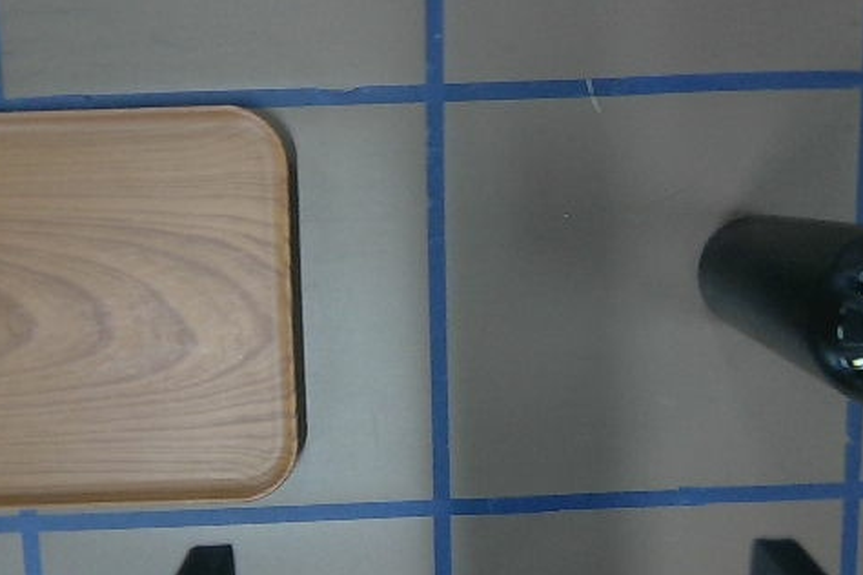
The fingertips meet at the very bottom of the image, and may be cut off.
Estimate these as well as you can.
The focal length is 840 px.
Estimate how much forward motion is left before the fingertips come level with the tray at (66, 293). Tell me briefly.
32.0 centimeters from the fingertips.

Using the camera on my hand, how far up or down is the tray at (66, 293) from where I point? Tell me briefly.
Around 0.3 centimeters up, I think.

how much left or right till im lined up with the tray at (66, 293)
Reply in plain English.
21.7 centimeters to the left to line up with the tray at (66, 293).

